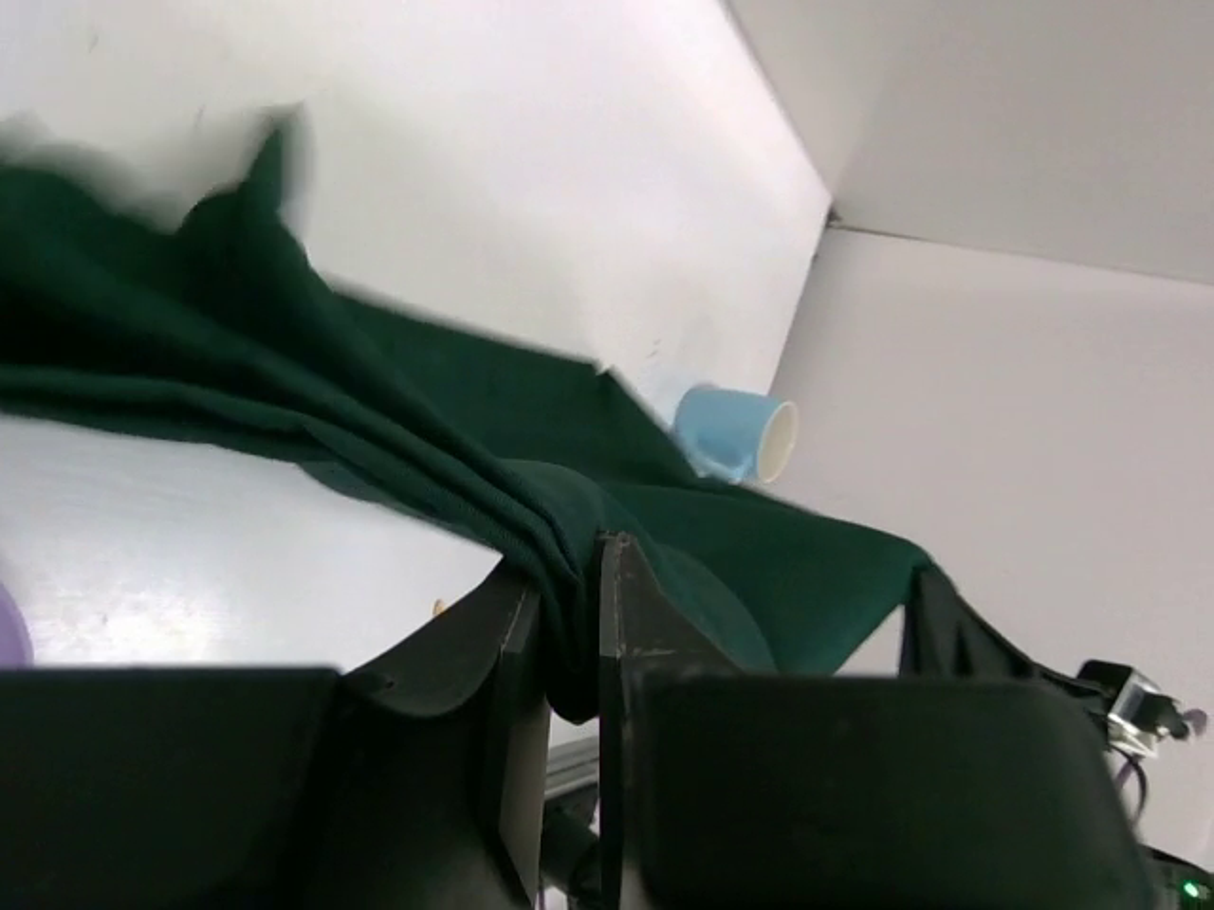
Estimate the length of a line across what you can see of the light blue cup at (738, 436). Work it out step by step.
Real size: about 13.0 cm
Edge pixels: (672, 424), (794, 447)
Size in pixels = sqrt((794 - 672)^2 + (447 - 424)^2) = 124 px
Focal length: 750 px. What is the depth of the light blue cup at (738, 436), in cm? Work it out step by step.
Distance from the camera = focal length * real size / size in pixels = 750 * 13.0 / 124 = 78.6 cm
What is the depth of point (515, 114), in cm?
47.9
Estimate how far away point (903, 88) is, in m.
0.654
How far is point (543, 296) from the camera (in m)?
0.545
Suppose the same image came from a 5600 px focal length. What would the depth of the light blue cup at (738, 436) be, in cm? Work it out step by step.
Distance from the camera = focal length * real size / size in pixels = 5600 * 13.0 / 124 = 587.1 cm
